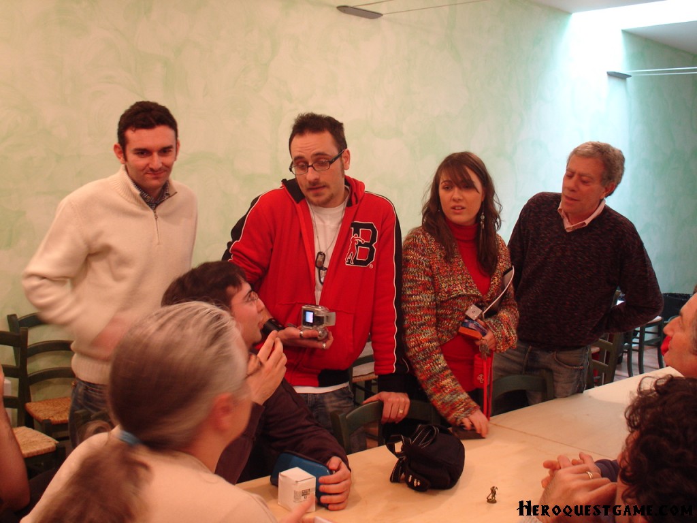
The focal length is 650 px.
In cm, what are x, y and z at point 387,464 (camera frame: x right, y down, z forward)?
(13, 66, 211)

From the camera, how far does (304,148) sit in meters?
2.36

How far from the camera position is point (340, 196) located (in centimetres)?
251

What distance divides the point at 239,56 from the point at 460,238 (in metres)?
2.16

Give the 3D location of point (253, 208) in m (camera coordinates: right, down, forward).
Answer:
(-0.36, -0.20, 2.43)

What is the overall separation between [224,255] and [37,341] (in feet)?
5.83

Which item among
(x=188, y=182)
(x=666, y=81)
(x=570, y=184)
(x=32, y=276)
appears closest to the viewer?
(x=32, y=276)

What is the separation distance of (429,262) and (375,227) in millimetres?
253

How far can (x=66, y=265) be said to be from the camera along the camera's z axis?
228cm

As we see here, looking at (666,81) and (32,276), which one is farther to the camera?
(666,81)

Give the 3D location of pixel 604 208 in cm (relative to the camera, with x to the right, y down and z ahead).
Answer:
(117, -24, 297)

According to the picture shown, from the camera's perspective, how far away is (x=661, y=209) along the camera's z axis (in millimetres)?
7863

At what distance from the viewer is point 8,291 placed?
3.41 m

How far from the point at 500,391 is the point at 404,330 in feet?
1.80

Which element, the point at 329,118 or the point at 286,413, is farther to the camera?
the point at 329,118

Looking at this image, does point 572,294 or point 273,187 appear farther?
point 273,187

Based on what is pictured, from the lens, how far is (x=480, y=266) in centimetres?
263

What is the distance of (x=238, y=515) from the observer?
1.06 meters

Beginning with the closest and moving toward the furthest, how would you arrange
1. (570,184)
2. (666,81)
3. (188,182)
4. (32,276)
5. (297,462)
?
(297,462) → (32,276) → (570,184) → (188,182) → (666,81)

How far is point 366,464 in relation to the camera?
2107mm

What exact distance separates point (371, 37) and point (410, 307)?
2.89 meters

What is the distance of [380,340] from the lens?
2490 mm

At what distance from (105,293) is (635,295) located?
2.29 m
